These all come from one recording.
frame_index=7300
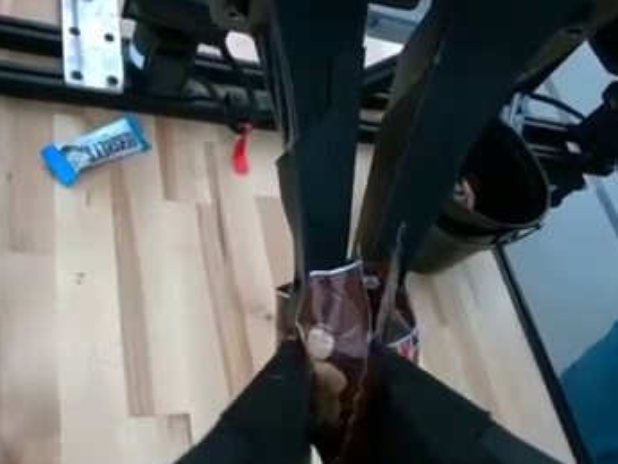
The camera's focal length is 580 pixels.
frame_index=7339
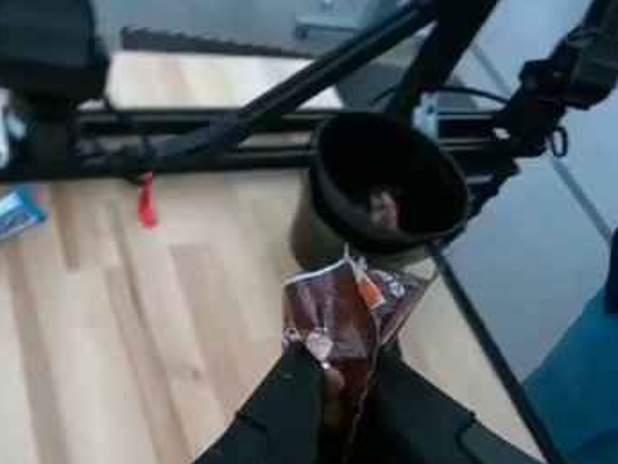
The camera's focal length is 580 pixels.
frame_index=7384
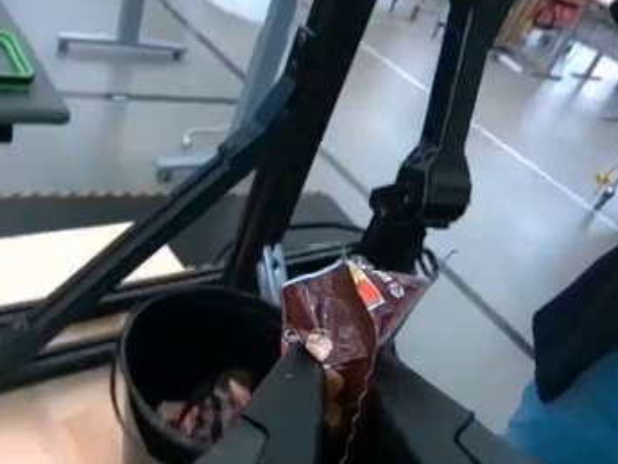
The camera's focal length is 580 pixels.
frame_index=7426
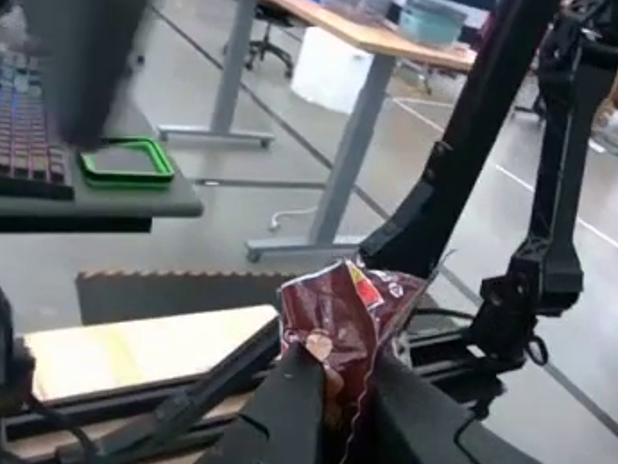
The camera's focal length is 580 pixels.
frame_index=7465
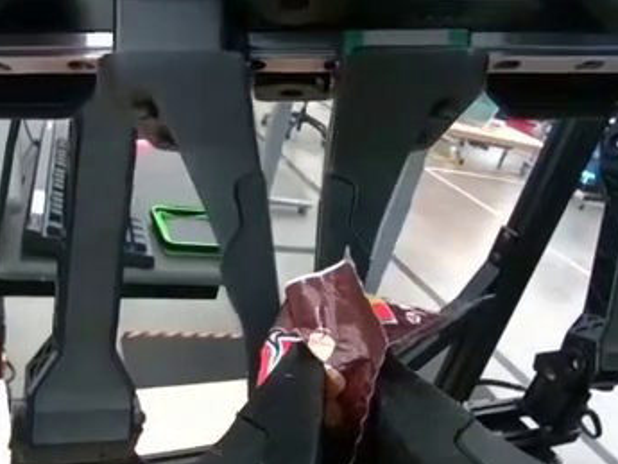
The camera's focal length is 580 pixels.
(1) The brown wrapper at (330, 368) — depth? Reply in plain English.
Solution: Maybe 4 in.
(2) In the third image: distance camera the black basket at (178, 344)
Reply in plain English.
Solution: Roughly 17 in.
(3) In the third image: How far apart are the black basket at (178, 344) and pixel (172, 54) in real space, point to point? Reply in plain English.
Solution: Straight line: 125 in.
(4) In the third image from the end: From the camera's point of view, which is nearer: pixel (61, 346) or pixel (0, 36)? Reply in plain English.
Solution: Pixel (61, 346) is closest.
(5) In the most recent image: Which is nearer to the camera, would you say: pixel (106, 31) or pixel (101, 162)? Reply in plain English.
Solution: Pixel (106, 31) is nearer the lens.
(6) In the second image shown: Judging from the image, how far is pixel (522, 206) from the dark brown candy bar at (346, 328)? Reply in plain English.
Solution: I get 91 in.
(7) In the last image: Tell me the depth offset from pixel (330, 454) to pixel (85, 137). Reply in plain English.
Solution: Just about 11 in.
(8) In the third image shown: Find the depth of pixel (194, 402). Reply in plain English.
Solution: It's roughly 17 in from the lens.
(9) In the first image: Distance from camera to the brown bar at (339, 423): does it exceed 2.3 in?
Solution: Yes
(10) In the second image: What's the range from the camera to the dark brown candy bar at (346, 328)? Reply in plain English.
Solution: Around 4 in.
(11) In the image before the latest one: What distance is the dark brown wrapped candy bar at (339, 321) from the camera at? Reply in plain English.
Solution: 4 in.
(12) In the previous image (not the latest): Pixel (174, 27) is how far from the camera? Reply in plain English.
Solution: Close to 185 in.
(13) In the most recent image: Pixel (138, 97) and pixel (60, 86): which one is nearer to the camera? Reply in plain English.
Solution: Pixel (138, 97) is the nearer one.
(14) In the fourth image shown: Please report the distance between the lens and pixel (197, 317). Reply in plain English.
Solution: Approximately 26 in.
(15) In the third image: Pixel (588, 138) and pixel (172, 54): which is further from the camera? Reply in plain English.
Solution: Pixel (588, 138).
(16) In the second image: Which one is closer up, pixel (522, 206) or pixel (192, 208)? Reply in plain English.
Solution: Pixel (192, 208) is the nearer one.
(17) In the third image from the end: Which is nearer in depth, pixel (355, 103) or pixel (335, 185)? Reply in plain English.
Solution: Pixel (335, 185) is closest.
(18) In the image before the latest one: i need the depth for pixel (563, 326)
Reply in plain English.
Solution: The depth is 108 in.
